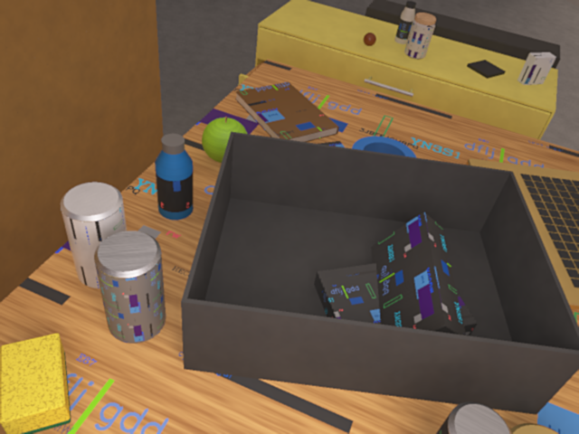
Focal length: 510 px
The estimated depth of the can at column 90, row 224 from the camera is 55 centimeters.
The estimated depth of the sponge at column 33, row 385 from the camera is 49 centimeters.
The estimated depth of the book at column 286, row 113 from the camera is 96 centimeters.
The estimated depth of the surface at column 1, row 308 from the camera is 59 centimeters.
The estimated depth of the surface at column 534, row 210 from the camera is 84 centimeters.
The estimated depth of the surface at column 410, row 152 from the camera is 90 centimeters.
